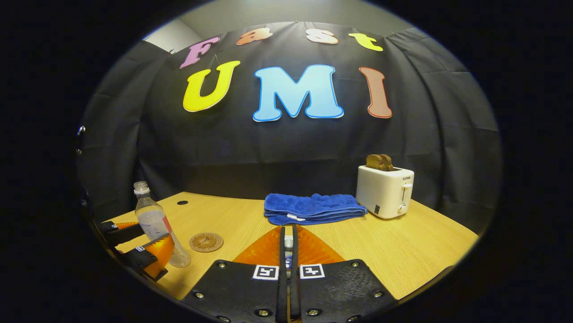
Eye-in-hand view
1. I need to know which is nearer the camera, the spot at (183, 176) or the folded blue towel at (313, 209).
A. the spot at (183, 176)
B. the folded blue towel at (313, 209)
B.
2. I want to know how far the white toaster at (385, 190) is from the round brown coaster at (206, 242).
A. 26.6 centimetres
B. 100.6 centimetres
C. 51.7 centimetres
C.
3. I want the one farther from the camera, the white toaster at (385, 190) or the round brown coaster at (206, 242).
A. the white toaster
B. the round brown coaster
A.
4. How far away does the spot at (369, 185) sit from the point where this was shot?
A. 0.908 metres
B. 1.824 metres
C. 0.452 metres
C.
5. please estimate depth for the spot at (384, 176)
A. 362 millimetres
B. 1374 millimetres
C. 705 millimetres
A.
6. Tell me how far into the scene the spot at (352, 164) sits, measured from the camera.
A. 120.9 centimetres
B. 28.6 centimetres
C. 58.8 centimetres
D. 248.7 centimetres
C.
